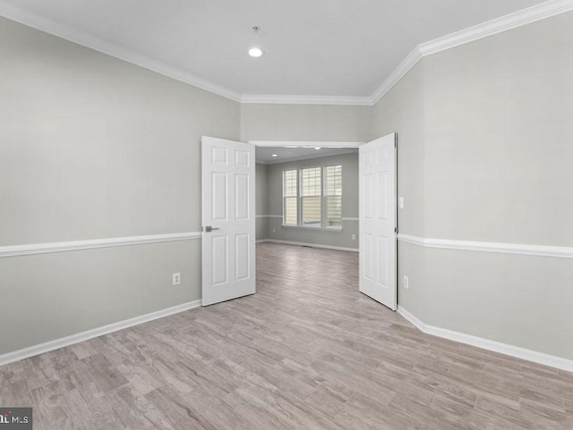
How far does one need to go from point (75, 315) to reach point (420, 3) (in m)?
3.96

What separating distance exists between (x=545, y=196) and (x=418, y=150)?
1120 millimetres

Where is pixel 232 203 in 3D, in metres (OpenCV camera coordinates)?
(-0.72, -0.15, 3.91)

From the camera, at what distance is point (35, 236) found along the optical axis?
97.8 inches

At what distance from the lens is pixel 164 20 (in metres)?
2.53

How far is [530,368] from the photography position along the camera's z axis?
230 cm

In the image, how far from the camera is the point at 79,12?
2.41m

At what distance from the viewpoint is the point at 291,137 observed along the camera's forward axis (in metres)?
4.20

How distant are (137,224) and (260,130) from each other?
6.81 feet

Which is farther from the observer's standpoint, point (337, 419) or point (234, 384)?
point (234, 384)

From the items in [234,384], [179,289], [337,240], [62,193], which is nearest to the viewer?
[234,384]

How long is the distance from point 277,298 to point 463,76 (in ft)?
10.6

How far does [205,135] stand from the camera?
12.4 ft

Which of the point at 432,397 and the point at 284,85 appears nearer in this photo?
the point at 432,397

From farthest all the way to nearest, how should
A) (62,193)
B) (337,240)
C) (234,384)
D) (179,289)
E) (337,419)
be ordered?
1. (337,240)
2. (179,289)
3. (62,193)
4. (234,384)
5. (337,419)

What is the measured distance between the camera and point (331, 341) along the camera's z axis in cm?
273

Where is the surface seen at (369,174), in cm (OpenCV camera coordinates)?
(112, -55, 403)

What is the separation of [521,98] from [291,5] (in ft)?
6.64

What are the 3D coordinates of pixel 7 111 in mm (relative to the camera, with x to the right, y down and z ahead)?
(-2222, -826, 2341)

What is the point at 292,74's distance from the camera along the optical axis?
3536 mm

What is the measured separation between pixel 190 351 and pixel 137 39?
2934 mm

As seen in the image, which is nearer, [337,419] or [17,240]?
[337,419]

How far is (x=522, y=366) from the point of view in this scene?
2.33 m
